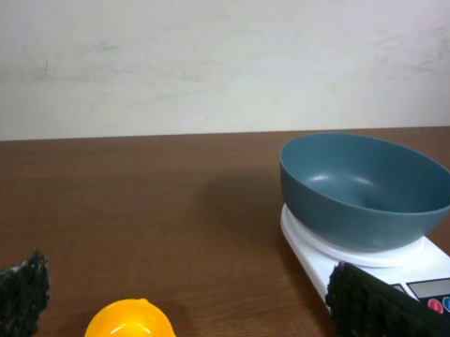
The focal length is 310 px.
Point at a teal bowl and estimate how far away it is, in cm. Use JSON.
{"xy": [371, 193], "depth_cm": 37.4}
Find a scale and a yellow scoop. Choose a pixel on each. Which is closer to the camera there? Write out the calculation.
Scale: at (414, 267), depth ≈ 30.0 cm
Yellow scoop: at (131, 318), depth ≈ 24.1 cm
Comparison: 24.1 < 30.0
Answer: yellow scoop
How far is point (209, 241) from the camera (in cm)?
36.0
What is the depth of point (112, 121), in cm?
60.2
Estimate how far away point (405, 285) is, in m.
0.28
